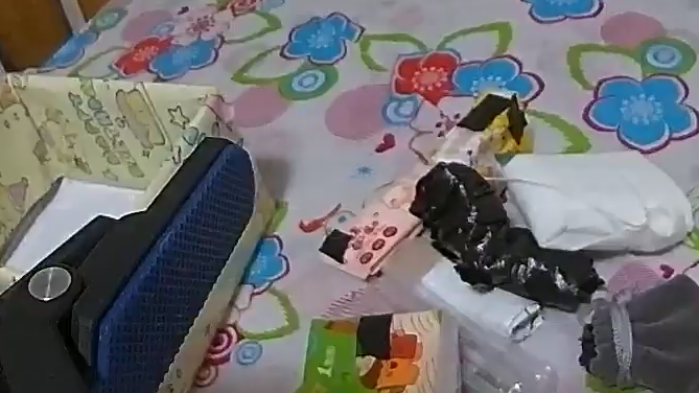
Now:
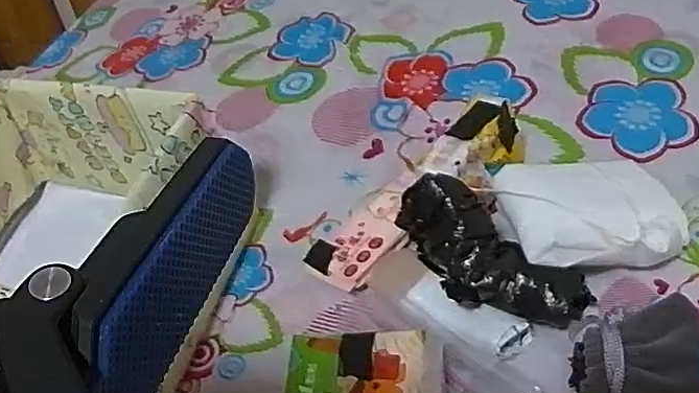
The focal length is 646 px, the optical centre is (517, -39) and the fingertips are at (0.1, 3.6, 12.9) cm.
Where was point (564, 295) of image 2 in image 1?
[574, 278]
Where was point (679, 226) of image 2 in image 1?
[683, 212]
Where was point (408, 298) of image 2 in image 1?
[422, 284]
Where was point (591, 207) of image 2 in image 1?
[598, 195]
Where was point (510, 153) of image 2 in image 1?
[519, 144]
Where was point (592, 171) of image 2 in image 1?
[599, 162]
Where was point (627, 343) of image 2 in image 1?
[634, 321]
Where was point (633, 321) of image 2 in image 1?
[640, 302]
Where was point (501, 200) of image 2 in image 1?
[511, 188]
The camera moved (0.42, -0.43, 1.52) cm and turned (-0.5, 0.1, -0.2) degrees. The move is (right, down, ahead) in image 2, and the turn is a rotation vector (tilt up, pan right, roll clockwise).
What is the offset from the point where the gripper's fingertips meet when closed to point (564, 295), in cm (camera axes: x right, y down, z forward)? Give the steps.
Match in image 1: (574, 278)
Lens distortion: too large to triangulate
Depth by eye ~ 26.7 cm
Right of the camera ~ 2.2 cm
Down from the camera ~ 15.3 cm
From the fingertips = (right, down, depth) - fingertips = (2.2, 15.3, 26.7) - (0.1, 3.6, 12.9) = (2.1, 11.7, 13.8) cm
Is that point where the fingertips would close? no
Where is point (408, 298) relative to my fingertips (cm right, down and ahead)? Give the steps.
Match in image 1: (422, 284)
Lens distortion: too large to triangulate
Depth by eye ~ 28.7 cm
Right of the camera ~ -5.5 cm
Down from the camera ~ 16.8 cm
From the fingertips = (right, down, depth) - fingertips = (-5.5, 16.8, 28.7) - (0.1, 3.6, 12.9) = (-5.6, 13.2, 15.8) cm
Is that point where the fingertips would close? no
